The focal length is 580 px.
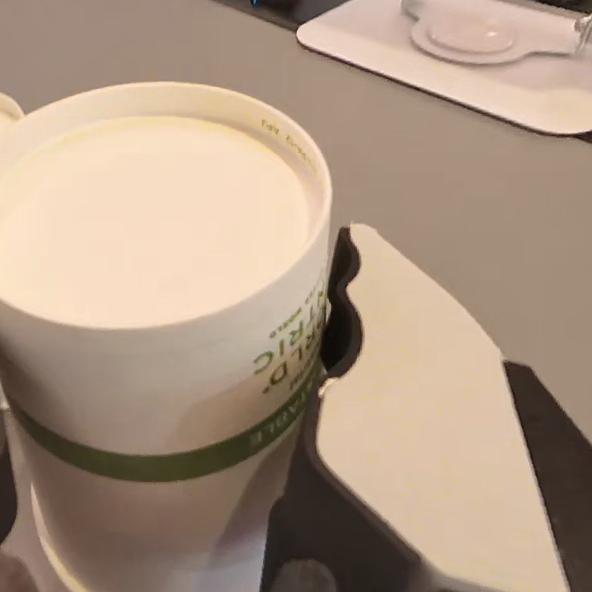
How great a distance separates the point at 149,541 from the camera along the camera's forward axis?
0.114 m

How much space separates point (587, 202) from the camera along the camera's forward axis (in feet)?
1.191

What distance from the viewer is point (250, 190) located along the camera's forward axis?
0.100 metres

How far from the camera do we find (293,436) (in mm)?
116

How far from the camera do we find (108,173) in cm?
10.0

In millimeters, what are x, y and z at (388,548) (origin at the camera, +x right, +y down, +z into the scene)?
(9, 27, 69)

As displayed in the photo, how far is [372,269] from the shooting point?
0.114 meters

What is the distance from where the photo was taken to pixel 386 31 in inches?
19.23

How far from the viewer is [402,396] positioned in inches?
3.46

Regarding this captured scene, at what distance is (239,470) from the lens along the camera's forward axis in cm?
10.7

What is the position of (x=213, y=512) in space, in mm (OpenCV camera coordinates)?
(-17, 40, 111)
